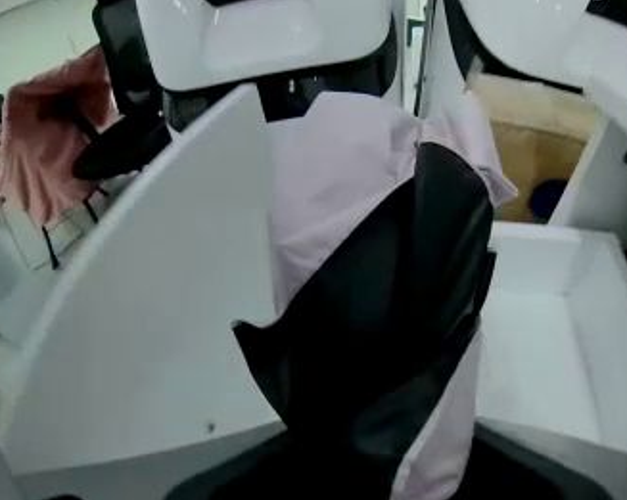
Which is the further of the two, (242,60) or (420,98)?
(420,98)

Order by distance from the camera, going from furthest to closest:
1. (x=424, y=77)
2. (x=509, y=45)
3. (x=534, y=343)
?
1. (x=424, y=77)
2. (x=509, y=45)
3. (x=534, y=343)

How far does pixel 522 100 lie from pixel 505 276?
242 millimetres

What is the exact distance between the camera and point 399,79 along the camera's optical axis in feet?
2.100

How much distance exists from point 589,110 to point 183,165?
48.2 cm

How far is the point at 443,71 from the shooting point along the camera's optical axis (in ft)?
1.939

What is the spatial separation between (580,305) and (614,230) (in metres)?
0.087

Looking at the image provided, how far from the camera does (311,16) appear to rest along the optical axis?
0.487 metres

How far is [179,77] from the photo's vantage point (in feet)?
1.856

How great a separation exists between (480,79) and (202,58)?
521 mm

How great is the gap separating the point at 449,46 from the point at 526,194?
0.455 meters

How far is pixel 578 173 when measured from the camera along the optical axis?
0.179 meters

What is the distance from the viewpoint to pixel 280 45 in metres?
0.524

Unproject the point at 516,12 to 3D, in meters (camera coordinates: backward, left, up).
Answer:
(-0.360, -0.334, 0.445)

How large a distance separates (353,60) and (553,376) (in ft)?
2.134

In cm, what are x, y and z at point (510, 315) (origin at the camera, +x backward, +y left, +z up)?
(-24.6, -19.9, -6.6)

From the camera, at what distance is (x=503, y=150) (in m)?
0.292

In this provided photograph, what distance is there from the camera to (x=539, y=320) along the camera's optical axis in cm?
23.4

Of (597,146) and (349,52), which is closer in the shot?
(597,146)

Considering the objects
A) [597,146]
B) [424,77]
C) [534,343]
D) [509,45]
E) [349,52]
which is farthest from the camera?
[424,77]

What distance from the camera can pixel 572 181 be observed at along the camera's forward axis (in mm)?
187

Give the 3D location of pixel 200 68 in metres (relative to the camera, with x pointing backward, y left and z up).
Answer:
(-0.552, 0.244, 0.369)

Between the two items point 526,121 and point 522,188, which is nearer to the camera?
point 526,121
